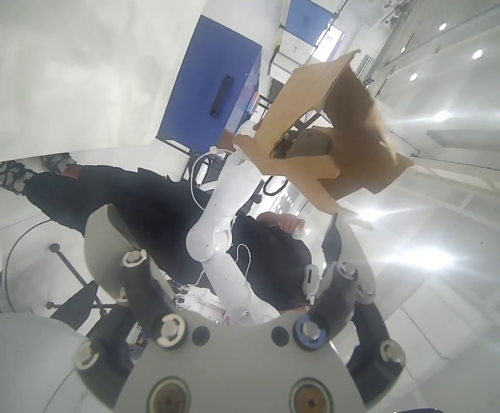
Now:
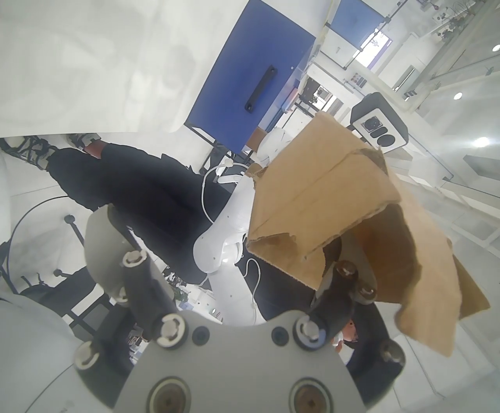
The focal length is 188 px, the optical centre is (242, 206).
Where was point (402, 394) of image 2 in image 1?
[410, 365]
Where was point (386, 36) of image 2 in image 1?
[339, 30]
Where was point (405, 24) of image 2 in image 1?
[355, 16]
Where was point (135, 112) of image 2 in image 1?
[112, 129]
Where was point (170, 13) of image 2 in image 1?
[131, 44]
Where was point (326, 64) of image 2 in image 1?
[286, 64]
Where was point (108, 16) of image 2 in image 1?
[82, 54]
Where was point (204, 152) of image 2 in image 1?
[181, 162]
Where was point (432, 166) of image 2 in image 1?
[398, 145]
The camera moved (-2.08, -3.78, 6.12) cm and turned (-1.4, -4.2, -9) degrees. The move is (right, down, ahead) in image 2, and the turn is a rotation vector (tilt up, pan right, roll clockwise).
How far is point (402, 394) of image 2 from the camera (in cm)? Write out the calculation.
Same point in image 1: (410, 365)
Lens distortion: too large to triangulate
Estimated depth ≈ 311.2 cm
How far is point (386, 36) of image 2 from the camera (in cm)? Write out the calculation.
Same point in image 1: (339, 30)
Lens distortion: too large to triangulate
Estimated depth ≈ 436.1 cm
